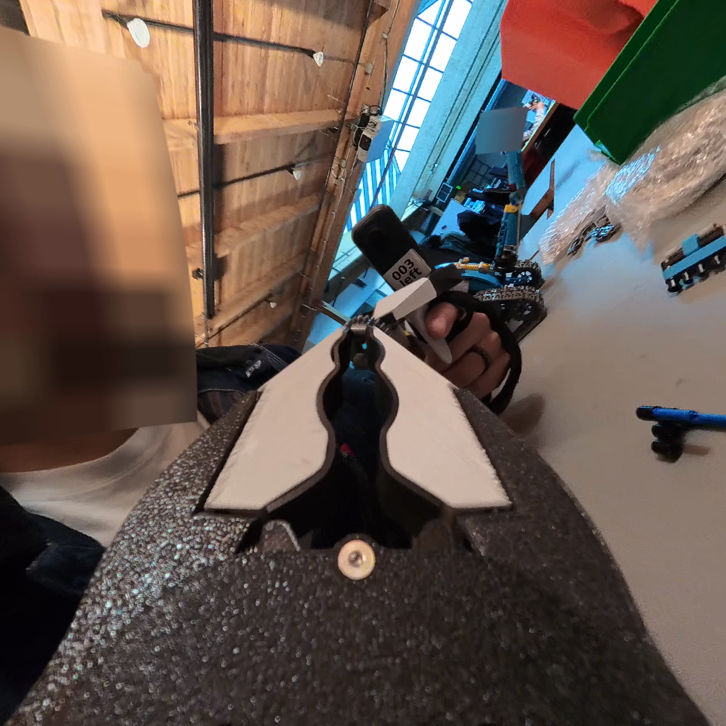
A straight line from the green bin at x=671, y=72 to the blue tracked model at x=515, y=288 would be 22.4 centimeters long.
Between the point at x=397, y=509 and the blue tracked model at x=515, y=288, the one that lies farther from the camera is the blue tracked model at x=515, y=288.
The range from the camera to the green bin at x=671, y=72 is 28.4 centimeters.
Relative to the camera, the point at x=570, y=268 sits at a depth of 41.6 centimeters.
